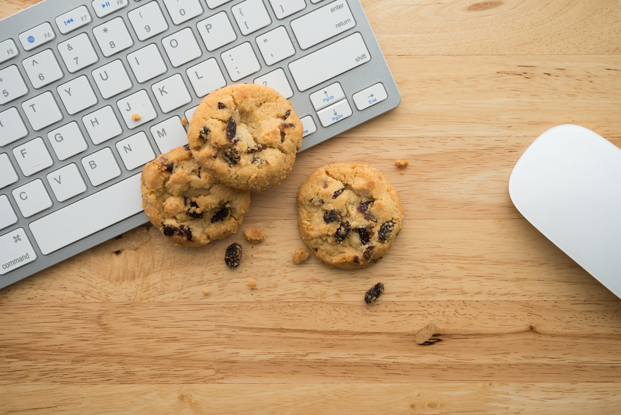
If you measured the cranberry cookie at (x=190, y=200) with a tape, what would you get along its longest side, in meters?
~0.056 meters
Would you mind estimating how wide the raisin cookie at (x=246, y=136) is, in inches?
~2.1 inches
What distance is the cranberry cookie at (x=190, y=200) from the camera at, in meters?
~0.225 meters
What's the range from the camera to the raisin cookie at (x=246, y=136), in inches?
~8.3 inches
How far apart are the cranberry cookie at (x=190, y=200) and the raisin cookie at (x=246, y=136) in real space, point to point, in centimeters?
~4.6 centimeters
